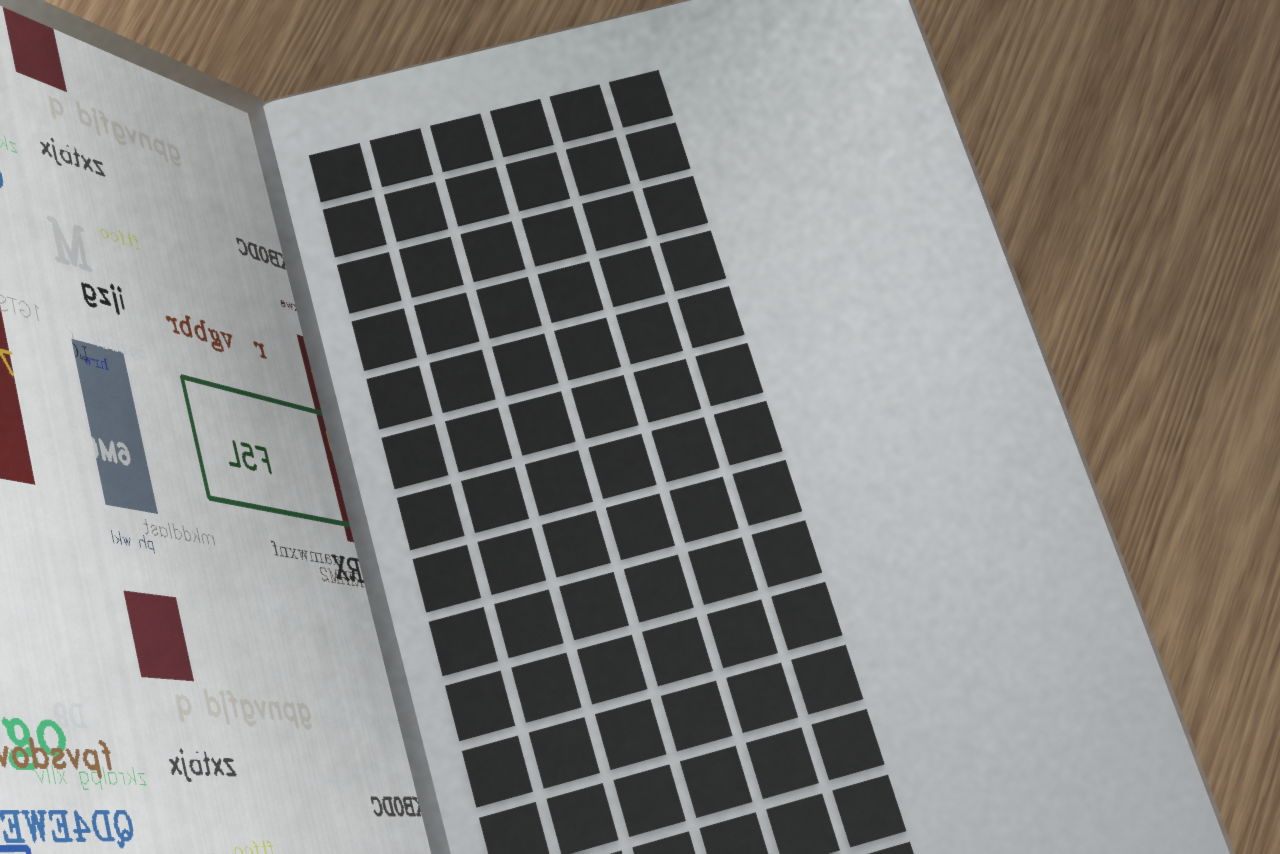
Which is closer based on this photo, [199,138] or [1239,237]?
[199,138]

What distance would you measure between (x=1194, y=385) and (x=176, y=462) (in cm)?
30.1

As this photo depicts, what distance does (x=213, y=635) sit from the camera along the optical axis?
1.696 ft

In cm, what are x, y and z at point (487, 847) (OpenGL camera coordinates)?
(-4.1, -11.4, -56.5)

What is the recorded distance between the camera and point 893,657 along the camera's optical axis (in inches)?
23.07

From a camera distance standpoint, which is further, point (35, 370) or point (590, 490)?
point (590, 490)

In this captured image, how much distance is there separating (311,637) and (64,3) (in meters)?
0.245

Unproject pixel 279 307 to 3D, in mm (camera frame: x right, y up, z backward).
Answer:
(-104, 35, -604)

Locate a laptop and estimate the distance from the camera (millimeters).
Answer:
(548, 463), 603 millimeters

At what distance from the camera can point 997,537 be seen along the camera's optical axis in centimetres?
59.9

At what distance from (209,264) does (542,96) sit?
4.88 inches

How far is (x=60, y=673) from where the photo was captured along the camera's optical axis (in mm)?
466

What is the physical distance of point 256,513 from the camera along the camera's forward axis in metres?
0.553

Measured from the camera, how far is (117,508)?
506 millimetres

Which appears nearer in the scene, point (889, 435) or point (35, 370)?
point (35, 370)

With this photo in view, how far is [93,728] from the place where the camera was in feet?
1.534

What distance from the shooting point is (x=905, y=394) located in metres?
0.613
